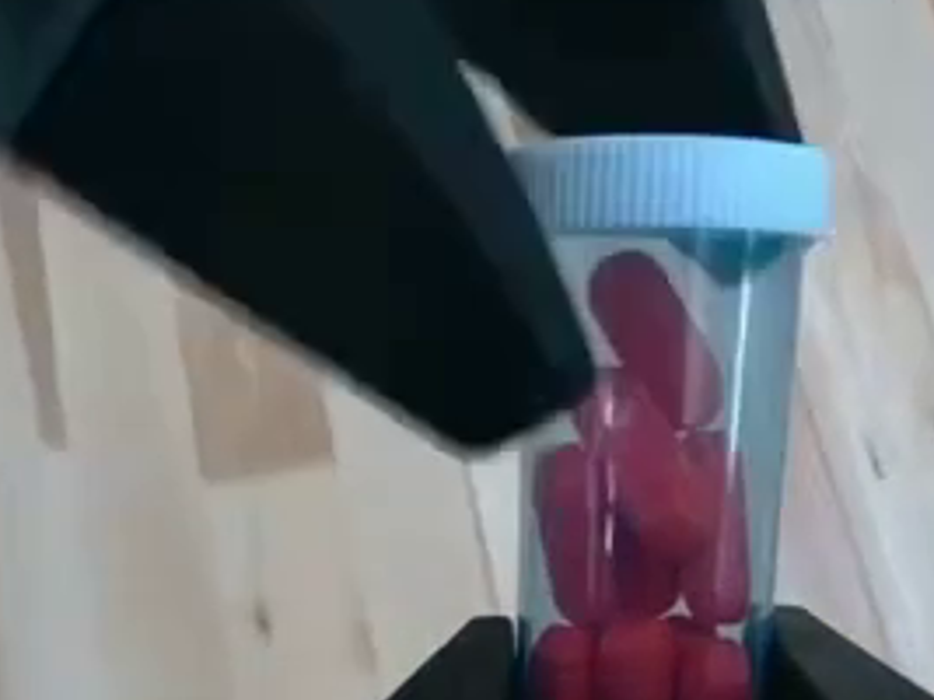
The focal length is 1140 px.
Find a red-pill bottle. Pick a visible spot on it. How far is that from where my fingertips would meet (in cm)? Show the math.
Where the fingertips would meet: at (625, 665), depth ≈ 10.9 cm
Red-pill bottle: at (683, 218), depth ≈ 8.7 cm
Forward = object depth - fingertip depth = 8.7 - 10.9 = -2.2 cm
Right of the fingertips ≈ 0.2 cm
Down from the fingertips ≈ -3.8 cm
Straight-line distance = sqrt(forward^2 + right^2 + down^2) = sqrt((-2.2)^2 + 0.2^2 + (-3.8)^2) = 4.4 cm
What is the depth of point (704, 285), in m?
0.09
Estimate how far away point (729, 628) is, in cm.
9.4
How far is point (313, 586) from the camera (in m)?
0.38
